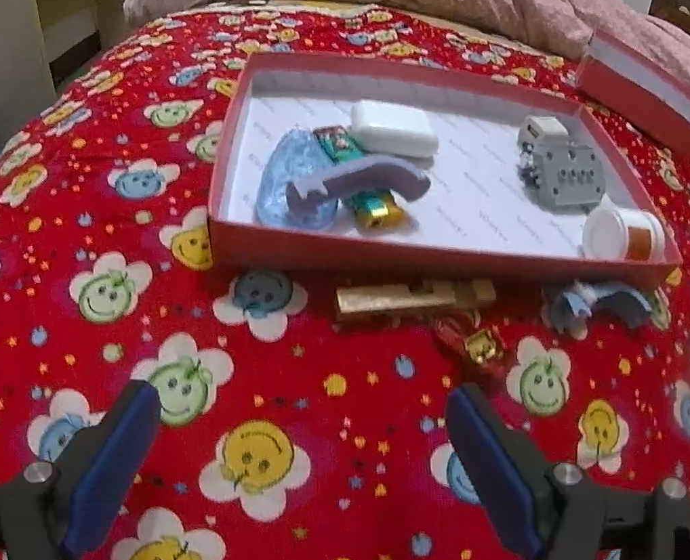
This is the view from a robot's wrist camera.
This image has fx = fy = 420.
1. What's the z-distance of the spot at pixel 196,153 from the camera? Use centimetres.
around 22.3 cm
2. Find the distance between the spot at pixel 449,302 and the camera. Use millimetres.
around 181 mm
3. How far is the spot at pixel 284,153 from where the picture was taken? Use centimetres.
around 21.5 cm
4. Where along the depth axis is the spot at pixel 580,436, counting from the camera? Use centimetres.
around 16.2 cm
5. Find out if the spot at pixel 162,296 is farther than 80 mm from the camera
yes
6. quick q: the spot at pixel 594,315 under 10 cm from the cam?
no
